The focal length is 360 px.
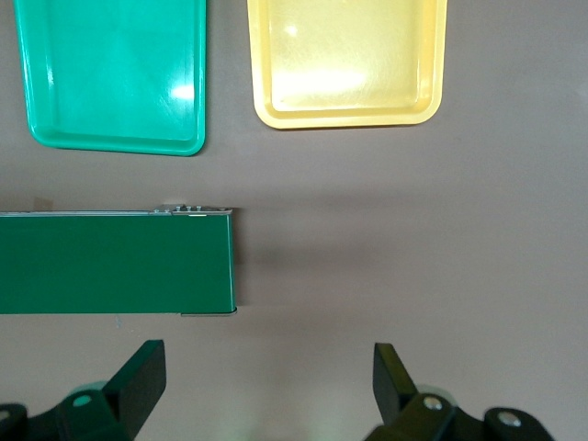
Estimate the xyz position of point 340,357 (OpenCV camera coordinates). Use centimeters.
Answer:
(7.7, 23.9, 62.5)

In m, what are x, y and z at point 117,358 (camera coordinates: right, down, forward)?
(-0.317, 0.242, 0.624)

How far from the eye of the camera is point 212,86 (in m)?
0.52

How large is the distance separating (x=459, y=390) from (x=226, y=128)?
2.011 ft

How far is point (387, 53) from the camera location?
508 mm

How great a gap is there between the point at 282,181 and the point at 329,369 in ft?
1.13

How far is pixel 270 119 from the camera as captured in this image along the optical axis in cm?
51.3

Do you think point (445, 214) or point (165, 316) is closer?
point (445, 214)

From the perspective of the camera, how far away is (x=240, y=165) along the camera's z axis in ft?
1.79

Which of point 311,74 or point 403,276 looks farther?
point 403,276

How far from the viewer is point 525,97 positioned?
523 millimetres

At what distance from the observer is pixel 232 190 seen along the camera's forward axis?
21.82 inches

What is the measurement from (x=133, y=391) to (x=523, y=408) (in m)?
0.77

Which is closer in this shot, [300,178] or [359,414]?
[300,178]

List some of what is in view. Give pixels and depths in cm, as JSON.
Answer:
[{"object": "yellow tray", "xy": [349, 60], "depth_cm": 51.0}, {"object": "dark green conveyor belt", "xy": [115, 262], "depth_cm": 50.7}, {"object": "green tray", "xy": [115, 74], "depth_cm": 51.3}]

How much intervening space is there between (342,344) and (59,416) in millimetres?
563

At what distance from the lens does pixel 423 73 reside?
0.51m

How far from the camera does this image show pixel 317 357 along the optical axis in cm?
62.4
